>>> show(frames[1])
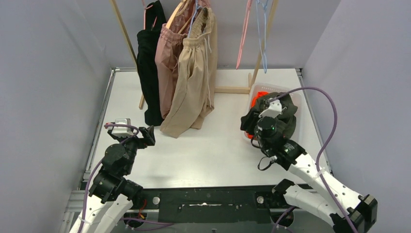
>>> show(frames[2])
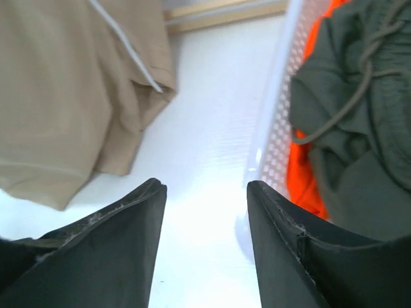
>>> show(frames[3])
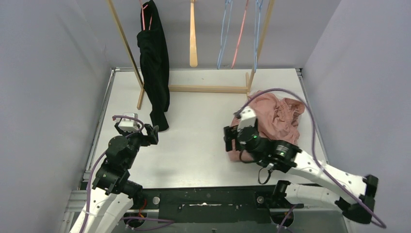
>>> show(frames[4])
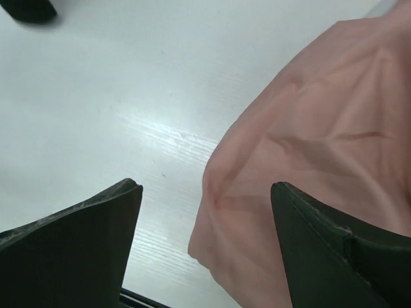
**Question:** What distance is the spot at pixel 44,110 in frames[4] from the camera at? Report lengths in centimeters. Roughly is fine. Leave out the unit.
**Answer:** 38

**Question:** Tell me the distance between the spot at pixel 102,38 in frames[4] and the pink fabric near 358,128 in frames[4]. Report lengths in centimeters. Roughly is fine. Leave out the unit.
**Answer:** 35

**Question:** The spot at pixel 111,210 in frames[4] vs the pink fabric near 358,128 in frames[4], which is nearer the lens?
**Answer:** spot at pixel 111,210 in frames[4]

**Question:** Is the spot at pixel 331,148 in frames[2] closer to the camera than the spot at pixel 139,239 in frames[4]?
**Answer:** Yep

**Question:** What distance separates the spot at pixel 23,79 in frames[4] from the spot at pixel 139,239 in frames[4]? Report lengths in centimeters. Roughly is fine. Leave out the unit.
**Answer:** 28

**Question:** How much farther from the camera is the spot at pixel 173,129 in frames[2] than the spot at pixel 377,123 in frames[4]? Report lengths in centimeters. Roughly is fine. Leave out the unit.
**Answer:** 21

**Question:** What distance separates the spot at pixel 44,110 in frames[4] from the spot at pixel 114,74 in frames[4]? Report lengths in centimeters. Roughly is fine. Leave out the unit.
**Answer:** 11

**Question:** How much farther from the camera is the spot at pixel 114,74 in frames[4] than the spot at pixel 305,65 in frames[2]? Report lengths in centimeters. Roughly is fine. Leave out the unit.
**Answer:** 14

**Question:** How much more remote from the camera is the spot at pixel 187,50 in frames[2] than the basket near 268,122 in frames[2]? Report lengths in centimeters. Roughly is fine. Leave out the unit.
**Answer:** 19

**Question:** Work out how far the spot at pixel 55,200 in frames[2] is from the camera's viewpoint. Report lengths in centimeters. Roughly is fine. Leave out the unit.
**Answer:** 42

